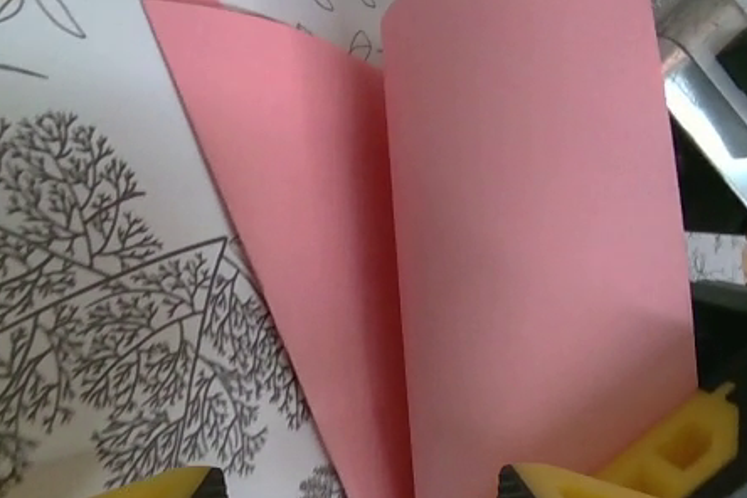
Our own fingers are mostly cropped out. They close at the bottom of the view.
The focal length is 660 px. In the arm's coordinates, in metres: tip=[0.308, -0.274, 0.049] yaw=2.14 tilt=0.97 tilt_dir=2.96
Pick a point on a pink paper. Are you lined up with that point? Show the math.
Pink paper: at (544, 278)
Where the gripper would land, going straight down: (229, 473)
Offset right in the image: about 0.033 m
Offset up in the image: about 0.033 m
Image right, in the arm's axes = (cos(yaw), sin(yaw)) = (cos(2.14), sin(2.14)) = (-0.539, 0.842)
Image up, in the arm's axes = (-sin(yaw), cos(yaw)) = (-0.842, -0.539)
Move = offset right * image right + offset up * image up = 0.033 * (-0.539, 0.842) + 0.033 * (-0.842, -0.539) = (-0.046, 0.010) m
Target = tip + move = (0.308, -0.274) + (-0.046, 0.010) = (0.262, -0.264) m
Distance to move = sqrt((-0.046)^2 + 0.010^2) = 0.047 m
Lined up (within 0.02 m)? 0.047 >= 0.02, so no
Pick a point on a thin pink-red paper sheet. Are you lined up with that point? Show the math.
Thin pink-red paper sheet: at (537, 327)
Where the gripper would land, going straight down: (229, 473)
Offset right in the image: about 0.034 m
Offset up in the image: about 0.025 m
Image right, in the arm's axes = (cos(yaw), sin(yaw)) = (cos(2.14), sin(2.14)) = (-0.539, 0.842)
Image up, in the arm's axes = (-sin(yaw), cos(yaw)) = (-0.842, -0.539)
Move = offset right * image right + offset up * image up = 0.034 * (-0.539, 0.842) + 0.025 * (-0.842, -0.539) = (-0.039, 0.015) m
Target = tip + move = (0.308, -0.274) + (-0.039, 0.015) = (0.269, -0.259) m
Distance to move = sqrt((-0.039)^2 + 0.015^2) = 0.042 m
Lined up (within 0.02 m)? 0.042 >= 0.02, so no
